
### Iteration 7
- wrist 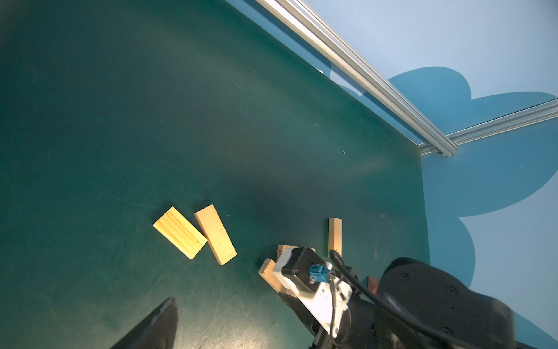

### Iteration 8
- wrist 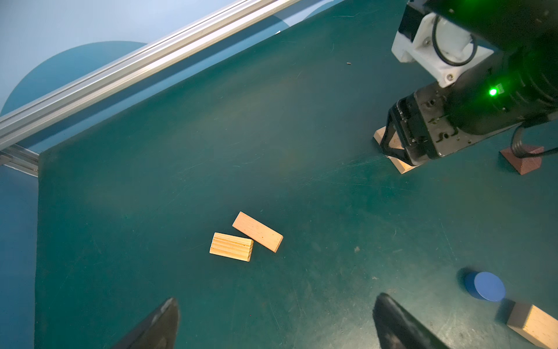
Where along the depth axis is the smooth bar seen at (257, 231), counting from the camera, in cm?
Approximately 28.8 centimeters.

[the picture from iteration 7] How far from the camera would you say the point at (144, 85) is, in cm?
That's 25.2 centimeters.

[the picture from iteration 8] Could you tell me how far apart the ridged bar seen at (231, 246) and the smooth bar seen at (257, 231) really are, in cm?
The distance is about 4.3 centimeters.

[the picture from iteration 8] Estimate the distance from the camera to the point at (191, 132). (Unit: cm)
Its depth is about 38.9 centimeters.

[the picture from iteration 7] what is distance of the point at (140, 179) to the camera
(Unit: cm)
Depth: 23.5 centimeters.

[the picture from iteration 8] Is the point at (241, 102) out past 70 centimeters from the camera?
no

